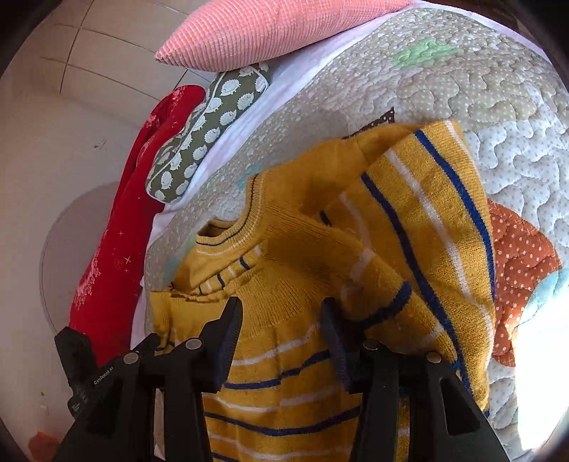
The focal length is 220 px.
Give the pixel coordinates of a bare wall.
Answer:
(53,160)

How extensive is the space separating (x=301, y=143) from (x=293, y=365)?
198 millimetres

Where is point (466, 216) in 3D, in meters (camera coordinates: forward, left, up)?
(0.073, -0.086, 0.013)

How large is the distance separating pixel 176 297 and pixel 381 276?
0.762 feet

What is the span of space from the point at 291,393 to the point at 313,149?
0.17 m

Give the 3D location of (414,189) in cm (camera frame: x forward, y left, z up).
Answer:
(9.3, -6.7, 2.8)

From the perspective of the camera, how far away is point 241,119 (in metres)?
0.39

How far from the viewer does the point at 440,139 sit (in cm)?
8.4

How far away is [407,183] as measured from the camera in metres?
0.10

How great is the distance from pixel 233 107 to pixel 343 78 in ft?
0.83

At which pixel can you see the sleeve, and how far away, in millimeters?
(437, 220), 83 millimeters

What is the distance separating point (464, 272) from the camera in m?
0.07

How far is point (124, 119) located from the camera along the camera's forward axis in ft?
5.05

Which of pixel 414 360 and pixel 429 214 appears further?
pixel 429 214

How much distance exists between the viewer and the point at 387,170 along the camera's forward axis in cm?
10.4

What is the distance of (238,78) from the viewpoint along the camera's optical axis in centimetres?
32.7

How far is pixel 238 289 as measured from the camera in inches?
6.77

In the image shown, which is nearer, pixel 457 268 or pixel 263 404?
pixel 457 268

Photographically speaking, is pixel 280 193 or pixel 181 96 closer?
pixel 280 193
